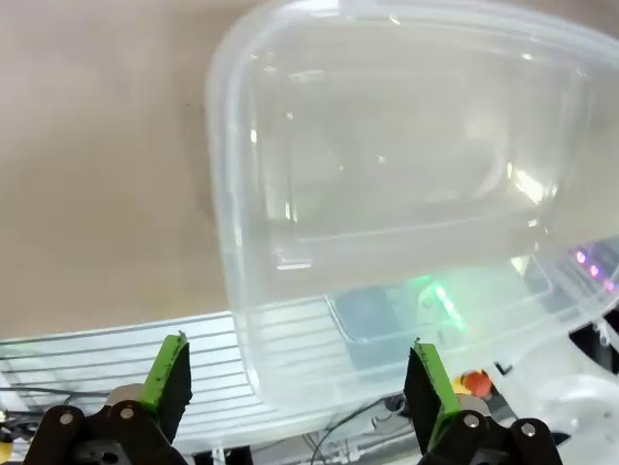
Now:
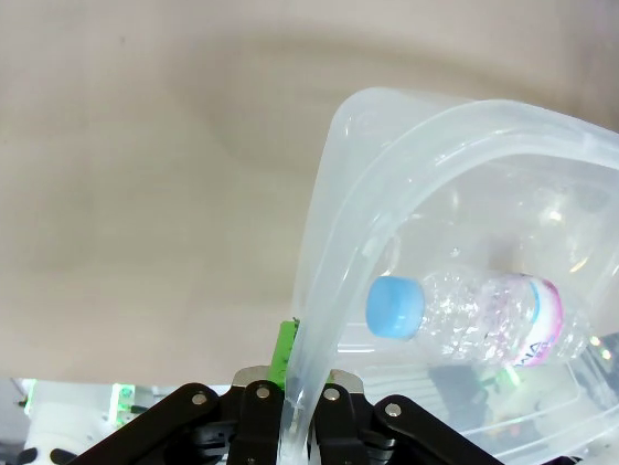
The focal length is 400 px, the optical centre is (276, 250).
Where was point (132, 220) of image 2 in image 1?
out of view
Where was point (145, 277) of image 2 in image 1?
out of view
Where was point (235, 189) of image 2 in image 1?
out of view
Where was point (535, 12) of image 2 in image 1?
out of view
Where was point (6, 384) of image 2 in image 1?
out of view
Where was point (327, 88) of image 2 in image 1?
out of view
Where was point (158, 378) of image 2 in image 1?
out of view
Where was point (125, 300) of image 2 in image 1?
out of view
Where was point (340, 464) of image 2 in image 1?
on the gripper
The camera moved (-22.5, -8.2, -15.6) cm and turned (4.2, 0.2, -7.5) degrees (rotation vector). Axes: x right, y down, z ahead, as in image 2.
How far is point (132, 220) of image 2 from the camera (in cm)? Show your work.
Match in image 1: out of view, so can't triangulate
Depth: about 30.1 cm
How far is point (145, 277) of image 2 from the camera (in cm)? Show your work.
Match in image 1: out of view, so can't triangulate
Depth: about 33.0 cm
